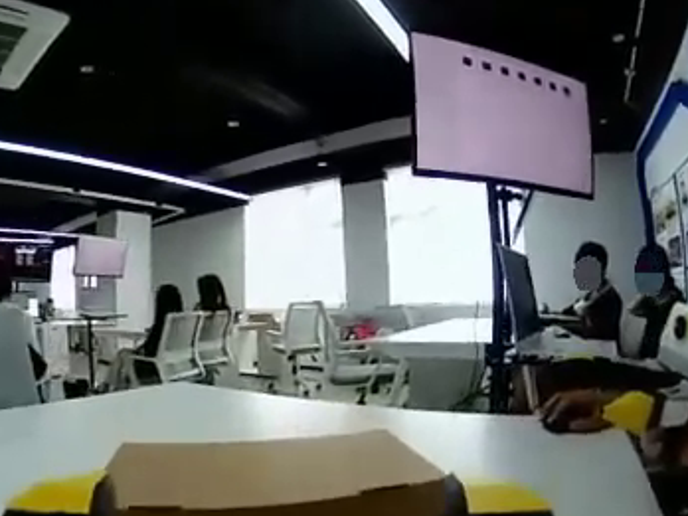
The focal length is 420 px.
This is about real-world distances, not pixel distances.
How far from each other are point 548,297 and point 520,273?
373.3cm

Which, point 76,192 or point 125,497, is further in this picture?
point 76,192

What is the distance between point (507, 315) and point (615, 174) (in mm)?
4272

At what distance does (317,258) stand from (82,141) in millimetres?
3291

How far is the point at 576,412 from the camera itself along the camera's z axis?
2.041 feet

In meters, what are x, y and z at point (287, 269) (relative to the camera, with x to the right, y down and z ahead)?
(-0.769, 0.161, 5.687)

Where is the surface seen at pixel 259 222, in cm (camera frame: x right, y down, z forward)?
(-119.3, -51.9, 589.6)

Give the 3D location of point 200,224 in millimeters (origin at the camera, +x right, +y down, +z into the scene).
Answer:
(-2061, -512, 5796)

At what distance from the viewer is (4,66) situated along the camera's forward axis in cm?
169.9

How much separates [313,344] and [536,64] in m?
3.514

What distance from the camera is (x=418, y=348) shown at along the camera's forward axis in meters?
2.237

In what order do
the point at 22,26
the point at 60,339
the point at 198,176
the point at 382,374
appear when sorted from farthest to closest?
the point at 198,176 → the point at 60,339 → the point at 382,374 → the point at 22,26

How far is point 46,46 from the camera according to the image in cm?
170.4

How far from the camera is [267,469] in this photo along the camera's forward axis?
1.073 feet

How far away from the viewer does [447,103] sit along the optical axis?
0.919 metres

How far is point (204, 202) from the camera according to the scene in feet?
18.471

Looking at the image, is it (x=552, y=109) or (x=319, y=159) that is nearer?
(x=552, y=109)

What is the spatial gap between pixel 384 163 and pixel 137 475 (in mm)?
5201

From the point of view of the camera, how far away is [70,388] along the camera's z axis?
3.144 meters

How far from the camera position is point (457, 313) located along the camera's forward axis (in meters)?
4.701

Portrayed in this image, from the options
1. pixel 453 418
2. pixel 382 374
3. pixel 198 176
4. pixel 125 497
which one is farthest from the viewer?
pixel 198 176

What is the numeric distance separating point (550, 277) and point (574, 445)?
422.3cm

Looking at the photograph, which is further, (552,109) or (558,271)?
(558,271)
